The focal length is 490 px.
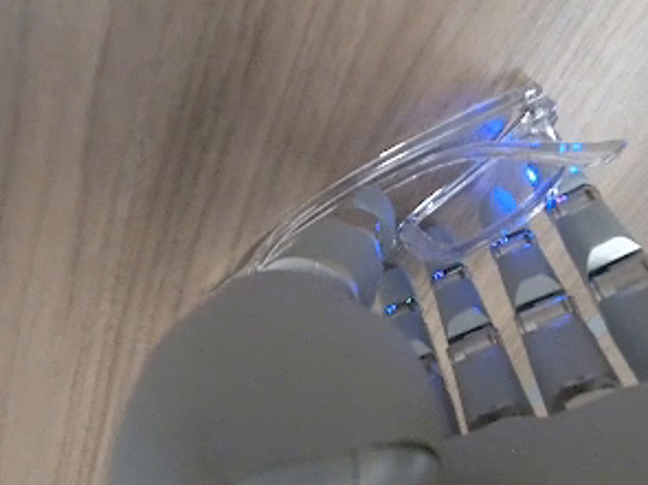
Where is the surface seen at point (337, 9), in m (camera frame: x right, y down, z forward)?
(0.005, -0.058, 0.139)

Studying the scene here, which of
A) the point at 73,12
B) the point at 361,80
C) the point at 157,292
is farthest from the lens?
the point at 157,292

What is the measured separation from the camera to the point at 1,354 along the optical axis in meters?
0.183

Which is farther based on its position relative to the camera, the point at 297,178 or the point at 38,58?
the point at 297,178

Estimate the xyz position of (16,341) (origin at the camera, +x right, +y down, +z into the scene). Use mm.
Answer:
(-106, 33, 181)

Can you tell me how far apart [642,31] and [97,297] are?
20.4 centimetres

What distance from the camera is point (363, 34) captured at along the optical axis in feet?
0.473

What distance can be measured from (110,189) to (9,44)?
40mm

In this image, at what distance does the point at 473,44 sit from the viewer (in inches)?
6.00

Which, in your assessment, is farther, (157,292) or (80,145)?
(157,292)

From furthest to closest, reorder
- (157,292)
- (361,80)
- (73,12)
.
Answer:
(157,292) → (361,80) → (73,12)

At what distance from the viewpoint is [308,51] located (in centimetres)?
14.4

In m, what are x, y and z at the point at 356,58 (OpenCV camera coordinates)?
(0.011, -0.049, 0.148)

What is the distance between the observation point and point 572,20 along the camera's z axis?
154 millimetres

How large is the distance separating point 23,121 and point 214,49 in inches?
2.08

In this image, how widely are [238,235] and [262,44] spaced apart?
2.36 inches

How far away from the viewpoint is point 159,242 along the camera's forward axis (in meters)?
0.170

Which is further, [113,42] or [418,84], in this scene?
[418,84]

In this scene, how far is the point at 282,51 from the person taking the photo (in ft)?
0.468

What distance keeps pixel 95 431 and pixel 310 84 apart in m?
0.167

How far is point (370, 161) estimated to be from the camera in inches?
6.62

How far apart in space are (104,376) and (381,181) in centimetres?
13.1

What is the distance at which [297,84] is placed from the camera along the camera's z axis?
14.8 centimetres
